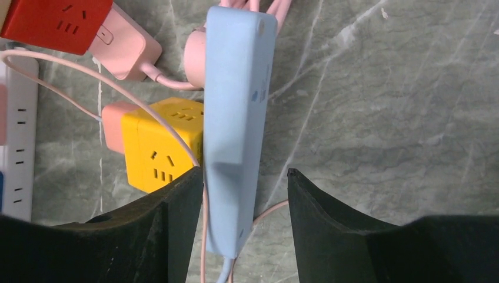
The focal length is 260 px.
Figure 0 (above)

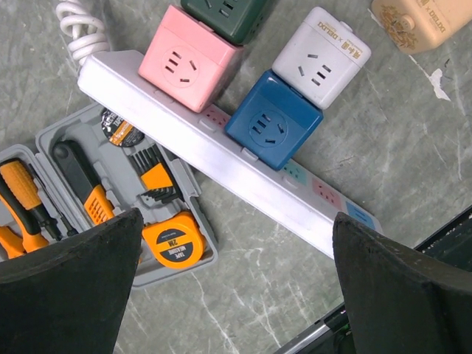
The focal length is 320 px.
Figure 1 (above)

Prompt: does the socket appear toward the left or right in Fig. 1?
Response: right

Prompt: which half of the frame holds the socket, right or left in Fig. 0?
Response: left

